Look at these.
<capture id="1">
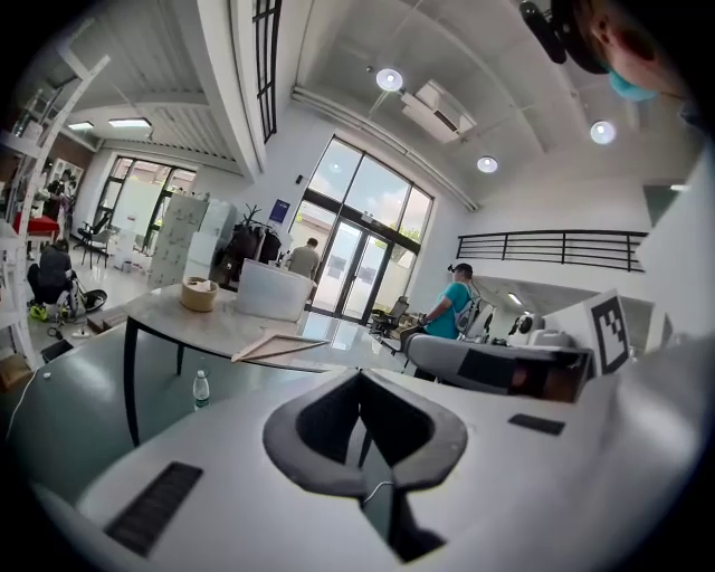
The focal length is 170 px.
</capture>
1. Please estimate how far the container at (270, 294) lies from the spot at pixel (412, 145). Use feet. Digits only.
17.7
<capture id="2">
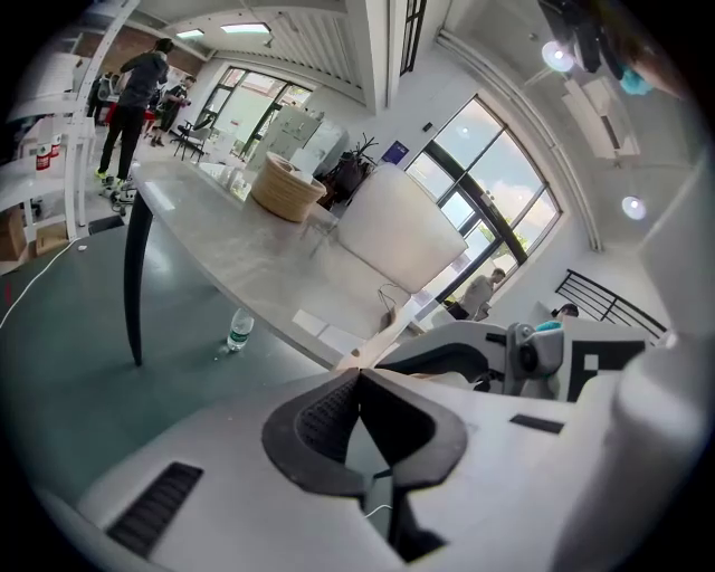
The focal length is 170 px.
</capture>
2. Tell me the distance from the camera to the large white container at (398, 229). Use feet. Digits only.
1.4
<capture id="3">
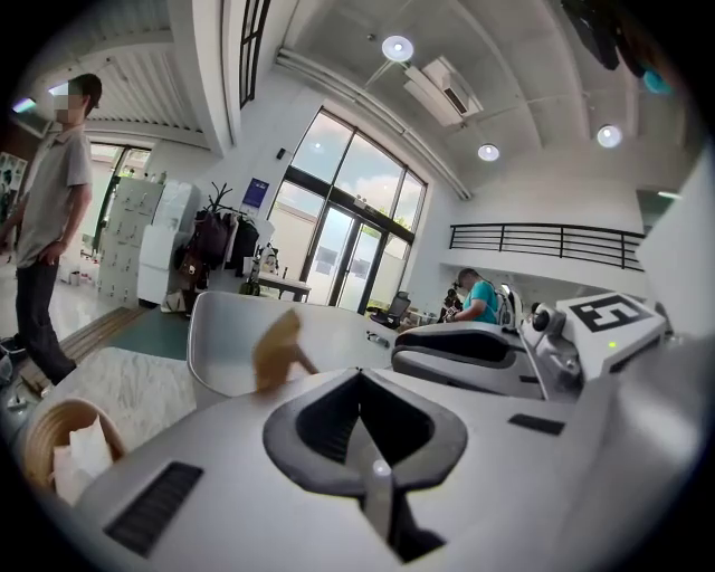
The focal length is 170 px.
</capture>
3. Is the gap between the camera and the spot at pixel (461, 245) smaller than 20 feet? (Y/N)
Y
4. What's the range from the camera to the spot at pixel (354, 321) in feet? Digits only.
1.5
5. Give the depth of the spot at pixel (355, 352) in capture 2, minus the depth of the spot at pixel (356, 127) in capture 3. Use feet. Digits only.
-9.8
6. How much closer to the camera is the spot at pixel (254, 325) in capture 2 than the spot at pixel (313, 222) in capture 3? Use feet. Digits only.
7.6
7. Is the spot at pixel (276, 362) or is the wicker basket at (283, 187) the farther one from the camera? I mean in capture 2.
spot at pixel (276, 362)
